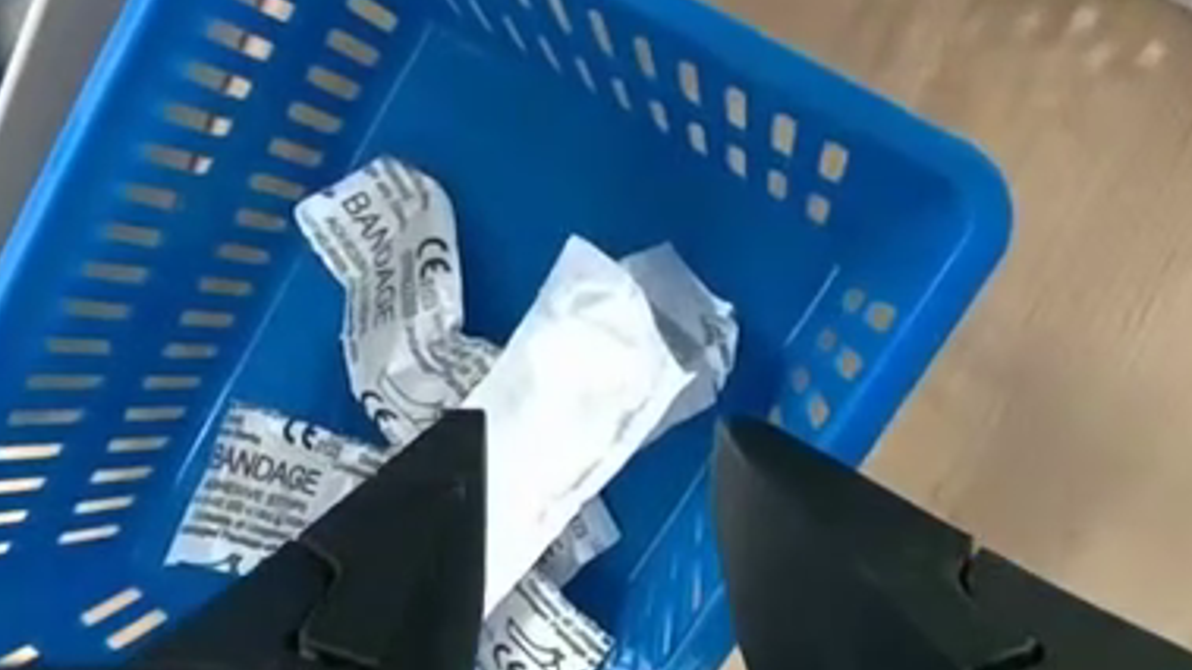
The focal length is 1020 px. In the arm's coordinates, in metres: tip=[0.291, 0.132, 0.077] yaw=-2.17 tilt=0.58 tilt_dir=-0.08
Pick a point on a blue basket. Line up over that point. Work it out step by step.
Blue basket: pixel (127, 262)
Where the gripper would land: (691, 465)
Offset right in the picture ≈ -0.084 m
Offset up in the picture ≈ 0.032 m
Picture right, in the arm's axes = (cos(yaw), sin(yaw)) = (cos(-2.17), sin(-2.17)) = (-0.564, -0.826)
Picture up, in the arm's axes = (-sin(yaw), cos(yaw)) = (0.826, -0.564)
Move = offset right × picture right + offset up × picture up = -0.084 × (-0.564, -0.826) + 0.032 × (0.826, -0.564) = (0.074, 0.051) m
Goal = tip + move = (0.291, 0.132) + (0.074, 0.051) = (0.365, 0.183) m
Length of the move = √(0.074² + 0.051²) = 0.090 m
Already lined up (within 0.02 m)? 0.090 ≥ 0.02, so no
